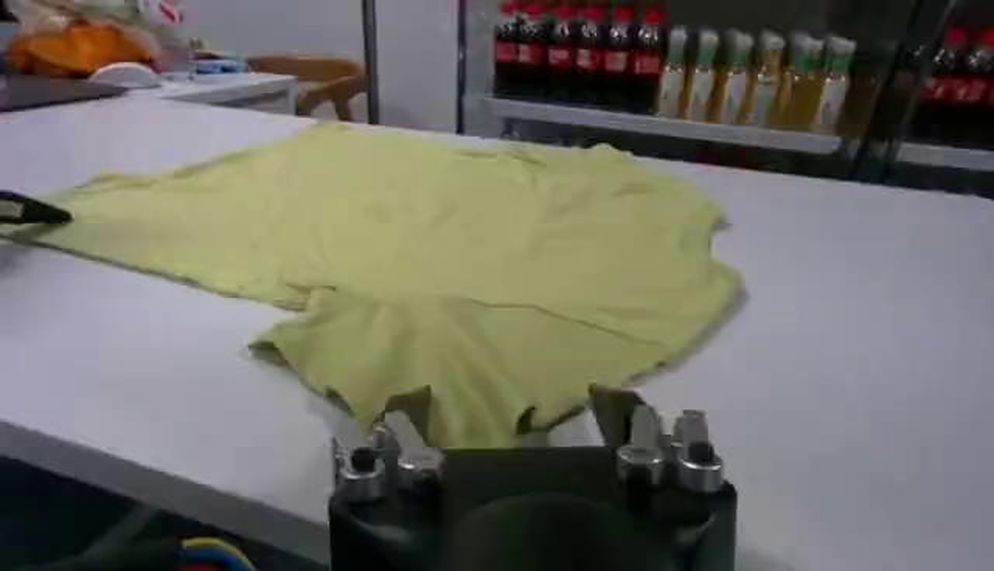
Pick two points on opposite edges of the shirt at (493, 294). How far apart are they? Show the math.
Actual size ≈ 43.2 cm
Opposite edges: (79, 255), (727, 316)
Size in the image = √((727 − 79)² + (316 − 255)²) = 651 px
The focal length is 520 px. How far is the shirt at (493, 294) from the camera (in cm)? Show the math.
Distance from the camera = focal length × actual size ÷ size in the image = 520 × 43.2 ÷ 651 = 34.5 cm
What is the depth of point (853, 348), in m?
0.30
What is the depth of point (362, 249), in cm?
37.4
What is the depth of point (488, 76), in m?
1.59
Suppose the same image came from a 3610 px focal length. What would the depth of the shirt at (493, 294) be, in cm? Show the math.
Distance from the camera = focal length × actual size ÷ size in the image = 3610 × 43.2 ÷ 651 = 239.6 cm
